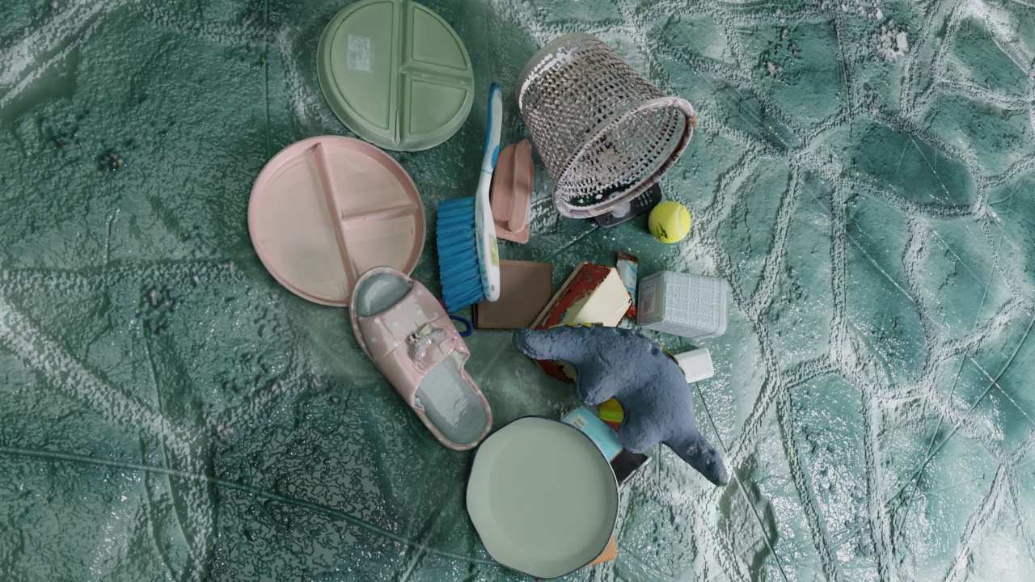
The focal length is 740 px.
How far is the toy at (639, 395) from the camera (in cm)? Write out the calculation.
Opposite edges: (553, 327), (725, 485)
True span ≈ 30.8 cm
Apparent span = √((725 − 553)² + (485 − 327)²) = 234 px
Distance from the camera = focal length × true span / apparent span = 740 × 30.8 / 234 = 97.4 cm
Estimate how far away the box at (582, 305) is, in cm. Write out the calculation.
Opposite edges: (620, 276), (538, 363)
True span ≈ 17.1 cm
Apparent span = √((620 − 538)² + (363 − 276)²) = 120 px
Distance from the camera = focal length × true span / apparent span = 740 × 17.1 / 120 = 105.5 cm
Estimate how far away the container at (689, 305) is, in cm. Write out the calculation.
Opposite edges: (637, 303), (727, 303)
True span ≈ 13.7 cm
Apparent span = 727 − 637 = 90 px
Distance from the camera = focal length × true span / apparent span = 740 × 13.7 / 90 = 112.6 cm
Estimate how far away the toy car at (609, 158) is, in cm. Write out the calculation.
Opposite edges: (609, 136), (609, 185)
True span ≈ 7.7 cm
Apparent span = 185 − 136 = 49 px
Distance from the camera = focal length × true span / apparent span = 740 × 7.7 / 49 = 116.3 cm
